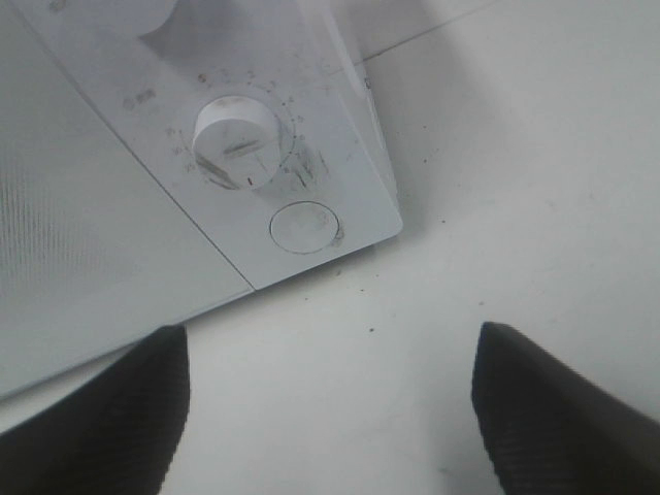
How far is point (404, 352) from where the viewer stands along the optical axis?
0.245 m

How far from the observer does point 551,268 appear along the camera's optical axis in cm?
24.0

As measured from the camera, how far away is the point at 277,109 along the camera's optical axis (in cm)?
22.0

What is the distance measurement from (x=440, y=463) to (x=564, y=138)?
195 millimetres

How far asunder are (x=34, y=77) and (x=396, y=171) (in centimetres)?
21.4

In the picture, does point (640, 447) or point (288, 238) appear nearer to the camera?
point (640, 447)

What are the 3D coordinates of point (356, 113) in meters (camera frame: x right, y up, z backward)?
(0.013, 0.054, -0.247)

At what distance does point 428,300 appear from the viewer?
25.9 cm

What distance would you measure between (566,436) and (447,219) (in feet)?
0.714

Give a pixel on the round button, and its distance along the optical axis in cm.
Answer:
(301,228), 26.6 cm

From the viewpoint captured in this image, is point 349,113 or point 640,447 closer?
point 640,447

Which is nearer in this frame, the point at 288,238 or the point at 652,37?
the point at 288,238

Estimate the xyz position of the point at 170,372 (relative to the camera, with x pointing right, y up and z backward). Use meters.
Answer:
(-0.032, -0.030, -0.106)

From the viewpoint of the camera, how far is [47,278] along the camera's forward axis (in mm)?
278

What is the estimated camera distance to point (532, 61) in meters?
0.366

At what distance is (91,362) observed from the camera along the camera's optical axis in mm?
343

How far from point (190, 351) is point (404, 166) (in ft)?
0.591

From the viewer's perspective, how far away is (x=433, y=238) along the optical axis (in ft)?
0.941
